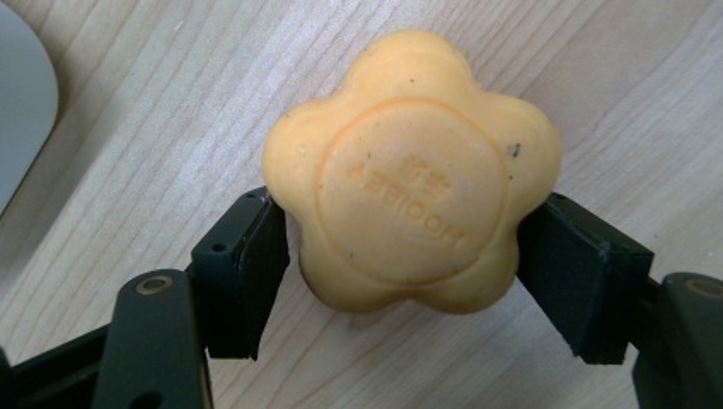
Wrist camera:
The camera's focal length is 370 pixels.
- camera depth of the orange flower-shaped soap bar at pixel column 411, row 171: 64 millimeters.
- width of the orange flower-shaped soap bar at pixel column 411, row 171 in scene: 53 millimeters.
